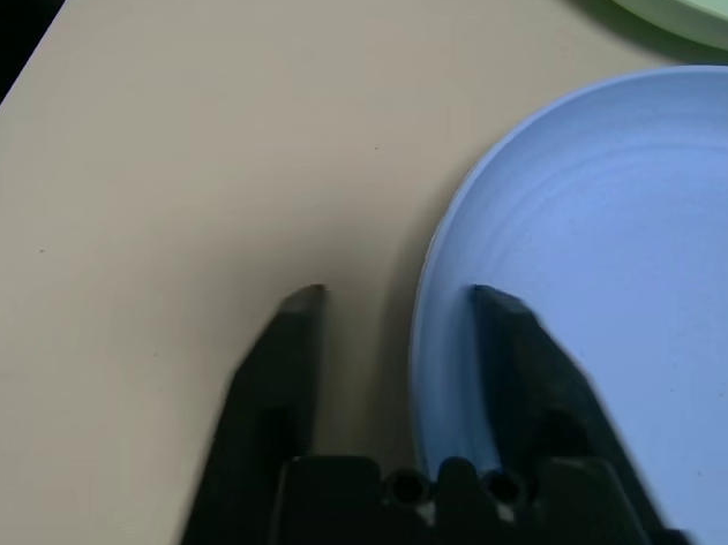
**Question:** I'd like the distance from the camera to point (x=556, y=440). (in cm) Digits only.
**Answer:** 7.7

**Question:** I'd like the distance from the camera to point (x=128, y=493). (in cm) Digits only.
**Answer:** 12.5

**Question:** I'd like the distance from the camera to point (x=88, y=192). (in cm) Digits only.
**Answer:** 15.4

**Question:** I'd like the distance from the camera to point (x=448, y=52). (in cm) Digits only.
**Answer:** 17.6

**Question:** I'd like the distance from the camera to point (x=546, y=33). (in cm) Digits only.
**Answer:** 17.9

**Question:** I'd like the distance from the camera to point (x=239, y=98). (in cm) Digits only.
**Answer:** 16.8

